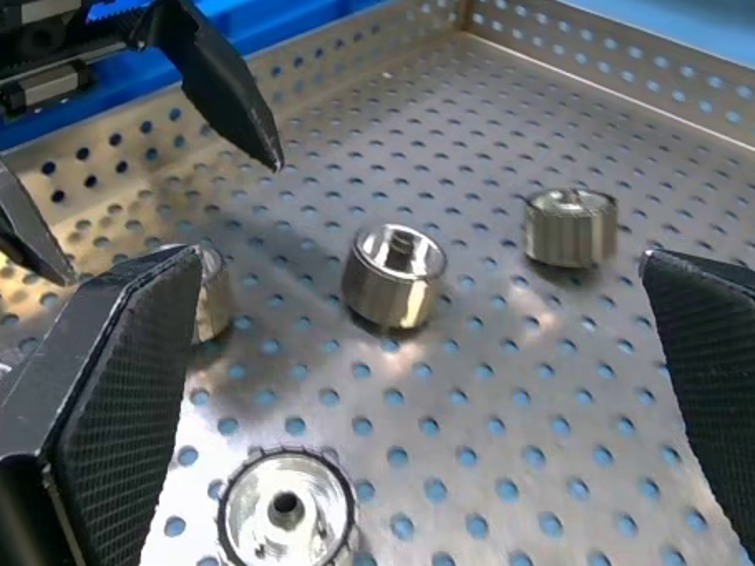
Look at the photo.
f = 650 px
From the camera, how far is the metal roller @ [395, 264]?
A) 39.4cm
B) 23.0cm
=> B
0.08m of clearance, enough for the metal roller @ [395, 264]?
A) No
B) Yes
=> B
